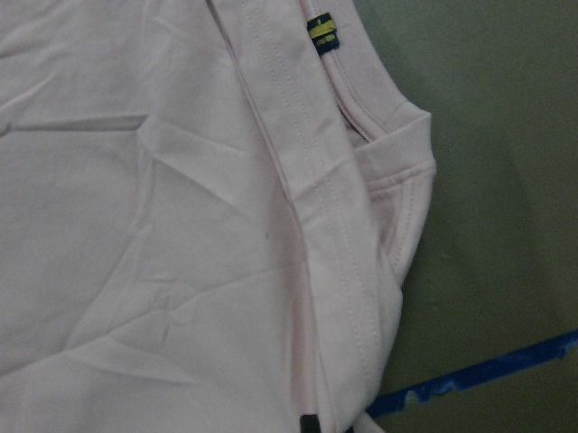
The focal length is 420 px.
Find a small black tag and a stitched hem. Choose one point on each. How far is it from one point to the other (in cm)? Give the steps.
Small black tag: at (321, 31), depth ≈ 19.7 cm
Stitched hem: at (317, 226), depth ≈ 18.3 cm
Offset in the image plane ≈ 9.2 cm
Depth offset = 19.7 - 18.3 = 1.4 cm
Distance = √(offset in the image plane² + depth offset²) = √(9.2² + 1.4²) = 9.3 cm
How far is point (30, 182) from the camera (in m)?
0.218
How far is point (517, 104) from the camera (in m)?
0.194
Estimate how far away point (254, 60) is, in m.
0.199
